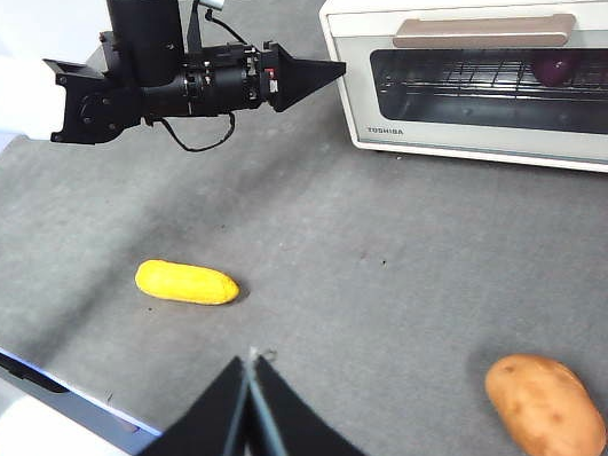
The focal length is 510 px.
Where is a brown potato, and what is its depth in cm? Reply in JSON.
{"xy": [545, 411], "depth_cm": 36.2}
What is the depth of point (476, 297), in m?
0.486
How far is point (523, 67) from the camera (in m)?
0.449
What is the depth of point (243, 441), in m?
0.114
